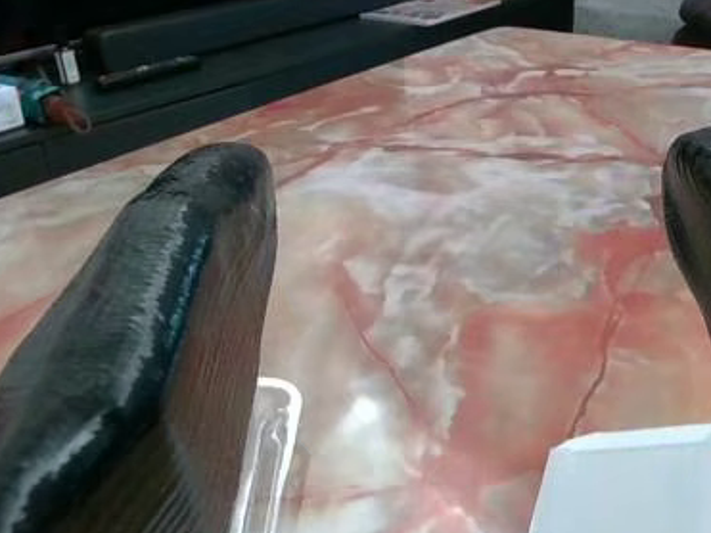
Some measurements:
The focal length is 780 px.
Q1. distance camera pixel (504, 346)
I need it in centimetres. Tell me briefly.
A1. Relative to the camera, pixel (504, 346) sits at a depth of 33.7 centimetres.

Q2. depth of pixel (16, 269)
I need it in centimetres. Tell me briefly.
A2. Looking through the camera, pixel (16, 269) is about 44.8 centimetres away.

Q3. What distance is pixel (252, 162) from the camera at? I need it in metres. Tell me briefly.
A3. The range from the camera to pixel (252, 162) is 0.092 metres.

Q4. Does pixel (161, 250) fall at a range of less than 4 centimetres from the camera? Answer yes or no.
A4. no

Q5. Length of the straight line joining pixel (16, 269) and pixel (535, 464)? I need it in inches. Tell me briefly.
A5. As the crow flies, pixel (16, 269) to pixel (535, 464) is 12.3 inches.

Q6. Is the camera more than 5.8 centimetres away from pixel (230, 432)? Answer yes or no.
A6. yes

